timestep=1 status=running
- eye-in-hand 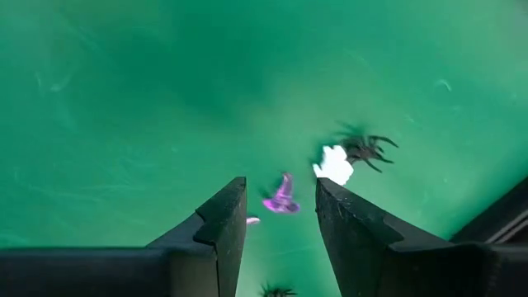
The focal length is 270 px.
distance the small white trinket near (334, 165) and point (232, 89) Just about 7.7 centimetres.
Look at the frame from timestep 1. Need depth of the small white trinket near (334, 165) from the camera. Maybe 16.2 centimetres.
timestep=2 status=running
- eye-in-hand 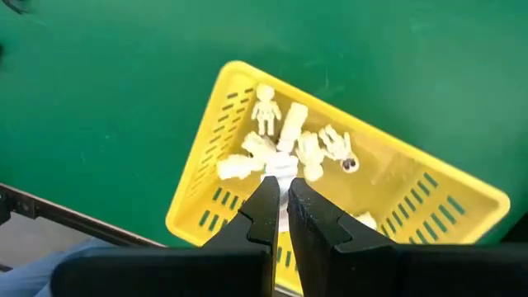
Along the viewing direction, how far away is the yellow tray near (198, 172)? Around 15.6 centimetres.
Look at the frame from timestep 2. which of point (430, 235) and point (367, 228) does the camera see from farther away My answer is point (430, 235).
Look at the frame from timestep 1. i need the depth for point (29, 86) It's about 11.1 centimetres away.
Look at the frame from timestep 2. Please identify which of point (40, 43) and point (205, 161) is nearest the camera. Point (205, 161) is closer.
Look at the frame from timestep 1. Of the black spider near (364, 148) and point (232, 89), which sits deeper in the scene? the black spider near (364, 148)
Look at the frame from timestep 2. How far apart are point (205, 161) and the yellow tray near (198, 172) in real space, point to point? Around 0.8 centimetres.
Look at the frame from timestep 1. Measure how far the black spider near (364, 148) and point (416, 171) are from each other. Looks like 4.9 centimetres.
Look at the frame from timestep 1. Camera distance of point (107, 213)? Close to 15.2 centimetres.
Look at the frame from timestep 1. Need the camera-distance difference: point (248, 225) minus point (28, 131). Close to 5.7 centimetres.
